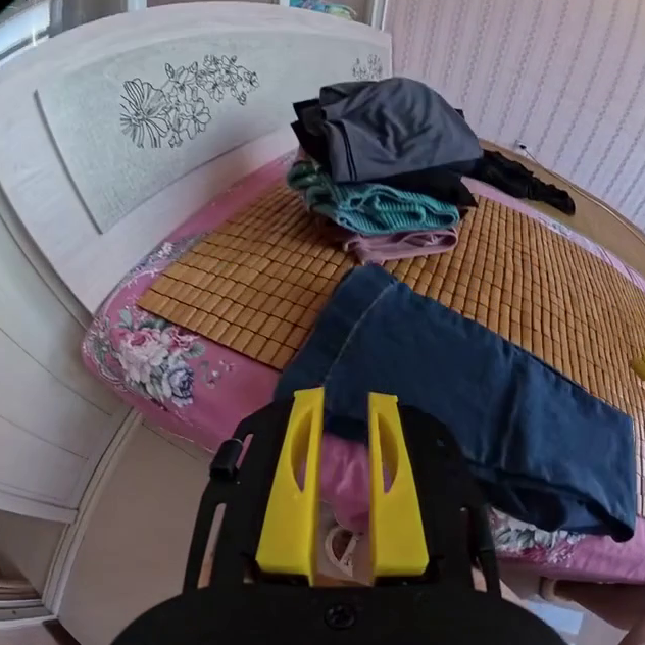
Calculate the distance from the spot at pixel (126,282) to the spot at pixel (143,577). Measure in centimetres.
~98.7cm
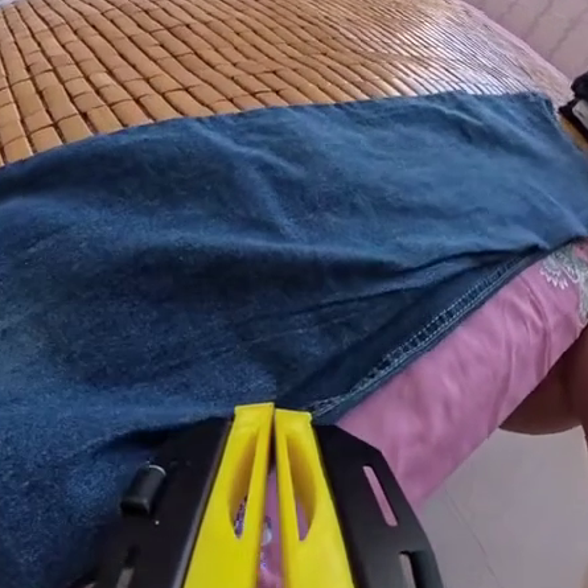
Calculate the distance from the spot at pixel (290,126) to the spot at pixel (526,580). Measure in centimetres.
~119.8cm
